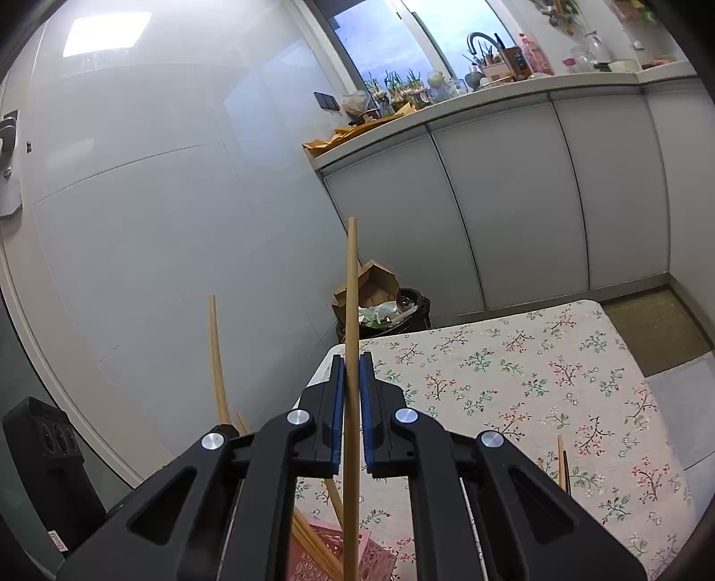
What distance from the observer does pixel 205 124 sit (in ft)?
1.684

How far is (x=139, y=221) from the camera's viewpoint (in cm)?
38.2

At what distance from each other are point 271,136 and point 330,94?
26.20 inches

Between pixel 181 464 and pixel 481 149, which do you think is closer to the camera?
pixel 181 464

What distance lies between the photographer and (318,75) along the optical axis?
3.384 ft

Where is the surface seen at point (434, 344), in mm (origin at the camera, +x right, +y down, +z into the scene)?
(152, 89, 489)

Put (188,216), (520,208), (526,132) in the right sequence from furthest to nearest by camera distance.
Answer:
1. (520,208)
2. (526,132)
3. (188,216)

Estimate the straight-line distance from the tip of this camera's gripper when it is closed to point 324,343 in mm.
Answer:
655

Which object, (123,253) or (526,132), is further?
(526,132)

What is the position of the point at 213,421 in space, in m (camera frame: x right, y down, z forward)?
(-0.270, 0.244, 0.447)

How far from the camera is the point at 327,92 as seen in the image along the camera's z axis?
1.069 metres

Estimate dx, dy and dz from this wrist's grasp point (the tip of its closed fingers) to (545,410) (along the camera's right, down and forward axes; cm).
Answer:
(24.5, 10.9, 13.6)

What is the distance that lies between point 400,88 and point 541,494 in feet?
5.006

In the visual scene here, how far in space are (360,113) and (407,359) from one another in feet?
4.151

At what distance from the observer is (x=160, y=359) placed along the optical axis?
38.9 centimetres

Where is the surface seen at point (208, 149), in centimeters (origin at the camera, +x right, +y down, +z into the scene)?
(-34.3, -35.0, 52.1)

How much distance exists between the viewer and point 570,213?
1.997 ft

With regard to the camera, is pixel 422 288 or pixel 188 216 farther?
pixel 422 288

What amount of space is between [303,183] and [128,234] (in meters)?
0.568

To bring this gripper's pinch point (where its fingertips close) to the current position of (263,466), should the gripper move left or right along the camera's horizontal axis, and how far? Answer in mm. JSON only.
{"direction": "left", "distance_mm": 23}

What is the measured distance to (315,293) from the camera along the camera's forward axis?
77.7 centimetres

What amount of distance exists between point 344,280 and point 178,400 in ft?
2.078

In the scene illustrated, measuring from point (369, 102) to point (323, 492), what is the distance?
5.006 feet

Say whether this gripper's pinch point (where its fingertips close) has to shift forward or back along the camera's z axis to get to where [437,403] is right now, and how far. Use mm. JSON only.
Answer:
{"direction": "forward", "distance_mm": 240}

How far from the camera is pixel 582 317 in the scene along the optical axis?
34.3cm

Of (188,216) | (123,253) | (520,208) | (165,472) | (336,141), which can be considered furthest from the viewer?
(336,141)

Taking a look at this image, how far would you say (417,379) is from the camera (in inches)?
17.01
